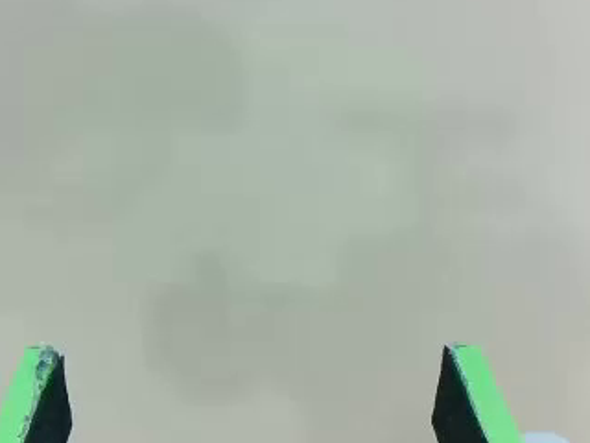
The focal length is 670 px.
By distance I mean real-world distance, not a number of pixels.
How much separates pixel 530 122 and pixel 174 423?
203 millimetres

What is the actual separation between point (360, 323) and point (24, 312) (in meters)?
0.133

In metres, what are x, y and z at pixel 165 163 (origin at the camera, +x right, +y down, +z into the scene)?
(-0.050, -0.022, 0.252)

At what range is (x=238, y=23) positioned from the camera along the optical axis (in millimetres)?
261

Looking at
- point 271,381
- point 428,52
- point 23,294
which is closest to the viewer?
point 23,294

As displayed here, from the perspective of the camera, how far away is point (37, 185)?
24.0 cm

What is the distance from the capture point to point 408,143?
0.277 m

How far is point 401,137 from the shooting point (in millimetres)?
276

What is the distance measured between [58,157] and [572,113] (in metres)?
0.233

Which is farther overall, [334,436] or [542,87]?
[542,87]

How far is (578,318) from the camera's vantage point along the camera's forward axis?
296 millimetres

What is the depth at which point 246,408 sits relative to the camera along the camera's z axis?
256mm

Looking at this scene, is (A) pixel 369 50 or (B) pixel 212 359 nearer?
(B) pixel 212 359

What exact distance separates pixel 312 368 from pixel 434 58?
0.465 ft

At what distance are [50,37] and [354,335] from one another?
0.560 feet

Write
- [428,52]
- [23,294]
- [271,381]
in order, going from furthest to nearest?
[428,52] → [271,381] → [23,294]

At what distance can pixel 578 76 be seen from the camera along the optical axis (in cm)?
30.1

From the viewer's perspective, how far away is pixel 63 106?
0.798 ft

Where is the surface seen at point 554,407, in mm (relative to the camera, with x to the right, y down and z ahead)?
(123, 88, 291)

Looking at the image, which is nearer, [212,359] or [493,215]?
[212,359]

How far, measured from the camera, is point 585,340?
0.973 feet

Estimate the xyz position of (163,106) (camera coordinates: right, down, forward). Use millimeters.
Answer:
(-51, -45, 253)
